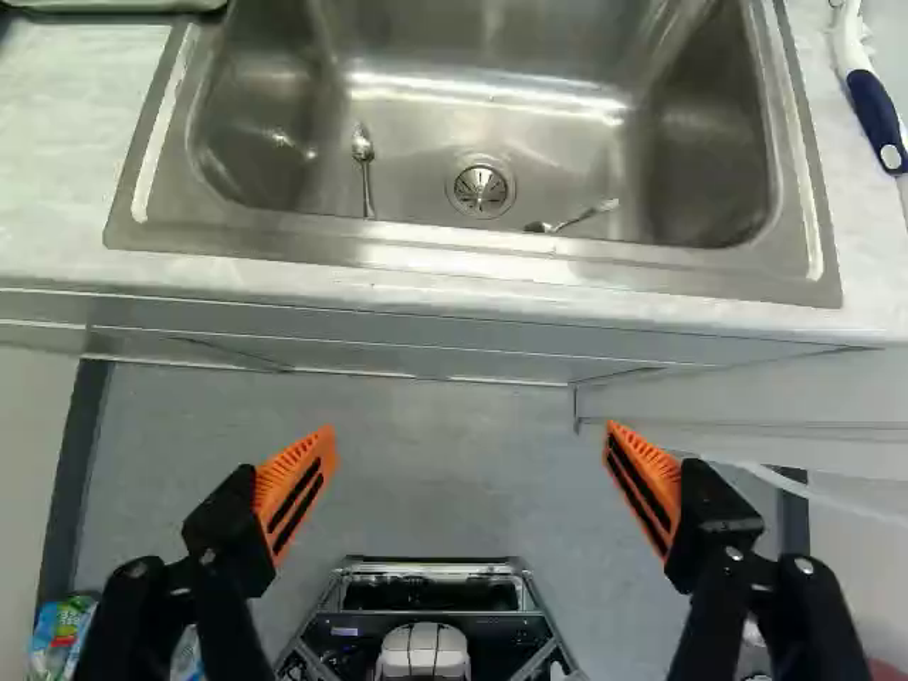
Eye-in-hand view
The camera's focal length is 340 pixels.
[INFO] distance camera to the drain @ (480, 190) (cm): 53.9
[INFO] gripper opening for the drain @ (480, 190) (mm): 102
